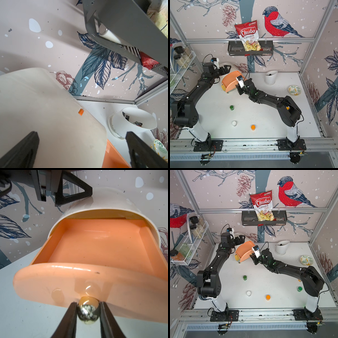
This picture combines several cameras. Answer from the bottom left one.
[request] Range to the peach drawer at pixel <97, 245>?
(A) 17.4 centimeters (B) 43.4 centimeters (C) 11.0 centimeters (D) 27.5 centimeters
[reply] (A)
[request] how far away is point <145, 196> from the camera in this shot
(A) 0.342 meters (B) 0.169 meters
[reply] (A)
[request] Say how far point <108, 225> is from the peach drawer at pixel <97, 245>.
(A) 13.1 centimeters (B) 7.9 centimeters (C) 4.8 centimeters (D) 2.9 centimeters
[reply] (C)
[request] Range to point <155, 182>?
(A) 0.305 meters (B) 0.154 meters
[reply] (A)
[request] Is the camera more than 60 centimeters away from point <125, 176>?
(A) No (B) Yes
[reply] (A)
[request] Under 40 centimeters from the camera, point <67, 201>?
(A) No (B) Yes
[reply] (B)
